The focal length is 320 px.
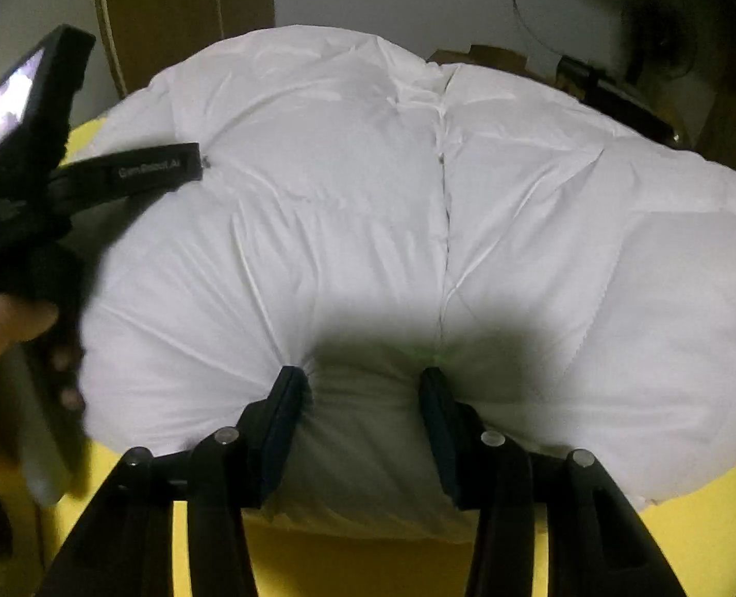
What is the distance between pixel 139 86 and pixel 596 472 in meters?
0.960

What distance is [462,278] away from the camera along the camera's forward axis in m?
0.129

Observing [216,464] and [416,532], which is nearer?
[216,464]

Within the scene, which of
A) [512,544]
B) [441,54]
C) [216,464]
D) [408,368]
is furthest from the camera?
[441,54]

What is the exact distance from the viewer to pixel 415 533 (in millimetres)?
95

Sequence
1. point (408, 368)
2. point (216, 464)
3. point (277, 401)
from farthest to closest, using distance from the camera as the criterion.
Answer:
1. point (408, 368)
2. point (277, 401)
3. point (216, 464)

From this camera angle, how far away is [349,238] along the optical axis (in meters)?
0.134

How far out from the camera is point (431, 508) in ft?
0.317

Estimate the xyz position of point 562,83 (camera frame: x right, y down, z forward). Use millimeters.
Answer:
(933, -1031, 1041)

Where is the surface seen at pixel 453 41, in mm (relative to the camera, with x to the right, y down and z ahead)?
(415, -1233, 1114)

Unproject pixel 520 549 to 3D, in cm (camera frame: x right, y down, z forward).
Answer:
(3.1, 5.0, 4.3)

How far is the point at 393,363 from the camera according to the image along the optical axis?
0.119 m

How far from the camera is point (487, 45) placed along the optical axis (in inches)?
38.45

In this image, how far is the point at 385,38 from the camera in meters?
1.160

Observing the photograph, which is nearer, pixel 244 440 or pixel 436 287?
pixel 244 440

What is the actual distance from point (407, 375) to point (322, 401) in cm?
3.4

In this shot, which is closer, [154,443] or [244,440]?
[244,440]

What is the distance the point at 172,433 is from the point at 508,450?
0.402 ft

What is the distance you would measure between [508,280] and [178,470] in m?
0.136

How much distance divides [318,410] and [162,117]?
24.8 cm

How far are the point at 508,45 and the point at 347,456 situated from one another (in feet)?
5.718

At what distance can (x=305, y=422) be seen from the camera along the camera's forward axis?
0.111 metres

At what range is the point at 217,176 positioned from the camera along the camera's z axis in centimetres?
14.8
